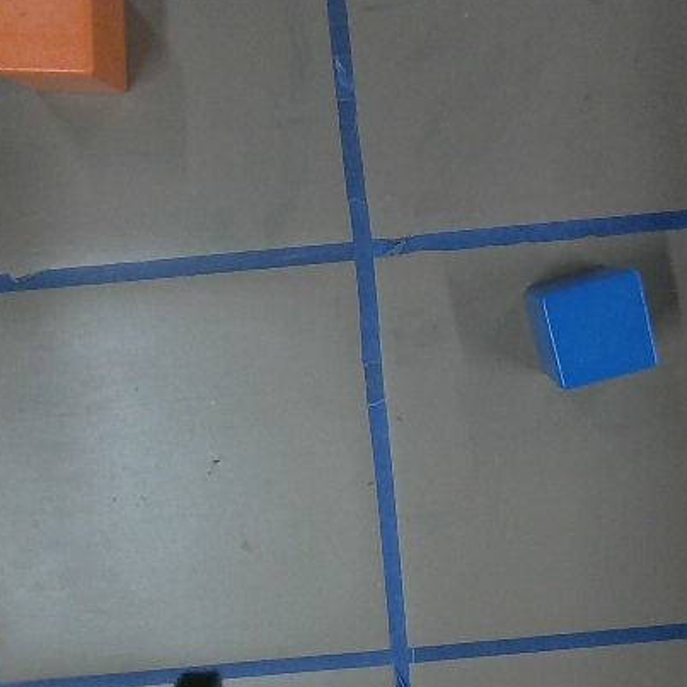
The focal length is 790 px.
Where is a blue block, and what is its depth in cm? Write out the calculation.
Location: (588, 317)
Opposite edges: (579, 274), (606, 378)
Span in the image = √((606 − 579)² + (378 − 274)²) = 107 px
Actual span ≈ 5.3 cm
Distance = focal length × actual span / span in the image = 790 × 5.3 / 107 = 39.1 cm
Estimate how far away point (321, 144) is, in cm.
41.5
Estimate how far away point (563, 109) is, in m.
0.412
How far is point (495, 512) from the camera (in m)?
0.456
